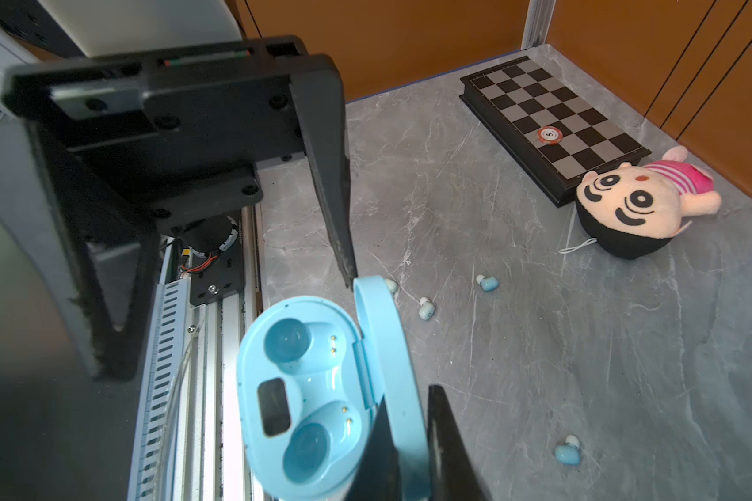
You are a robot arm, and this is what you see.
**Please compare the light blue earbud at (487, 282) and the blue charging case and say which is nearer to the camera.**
The blue charging case

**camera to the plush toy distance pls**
About 13.5 inches

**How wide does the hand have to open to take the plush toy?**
About 3.8 inches

